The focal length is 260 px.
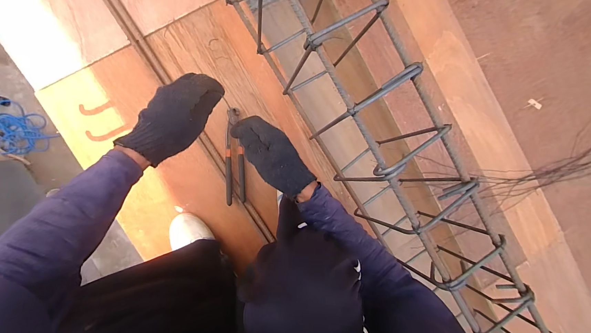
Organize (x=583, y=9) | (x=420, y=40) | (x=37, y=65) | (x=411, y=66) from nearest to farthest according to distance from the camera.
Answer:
(x=411, y=66) < (x=37, y=65) < (x=420, y=40) < (x=583, y=9)

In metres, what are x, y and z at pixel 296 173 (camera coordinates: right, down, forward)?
(0.002, 0.010, 0.385)

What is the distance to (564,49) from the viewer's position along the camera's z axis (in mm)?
776

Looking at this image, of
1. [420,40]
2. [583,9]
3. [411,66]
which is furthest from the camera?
[583,9]

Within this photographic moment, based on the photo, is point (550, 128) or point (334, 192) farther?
point (550, 128)

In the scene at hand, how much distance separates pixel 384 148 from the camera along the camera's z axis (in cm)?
73.3

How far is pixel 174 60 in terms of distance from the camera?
620 millimetres

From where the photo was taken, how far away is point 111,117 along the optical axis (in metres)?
0.61

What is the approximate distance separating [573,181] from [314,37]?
989 millimetres

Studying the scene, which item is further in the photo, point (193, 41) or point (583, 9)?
point (583, 9)

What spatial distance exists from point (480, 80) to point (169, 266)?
88.6 cm

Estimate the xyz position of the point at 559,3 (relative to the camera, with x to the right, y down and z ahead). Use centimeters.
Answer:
(79.4, -48.8, 78.5)

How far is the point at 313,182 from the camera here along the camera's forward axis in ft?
1.30

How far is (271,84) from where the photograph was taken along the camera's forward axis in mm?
650

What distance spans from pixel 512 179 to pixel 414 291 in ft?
2.05

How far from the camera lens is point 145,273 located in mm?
381

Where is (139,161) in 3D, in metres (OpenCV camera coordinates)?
(-0.193, -0.006, 0.323)

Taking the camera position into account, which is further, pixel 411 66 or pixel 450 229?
pixel 450 229

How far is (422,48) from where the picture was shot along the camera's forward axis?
71.1 cm

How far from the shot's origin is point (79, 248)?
0.959 feet

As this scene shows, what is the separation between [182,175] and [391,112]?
1.865 feet

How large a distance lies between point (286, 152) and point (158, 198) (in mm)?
408

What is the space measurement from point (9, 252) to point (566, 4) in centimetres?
134.8
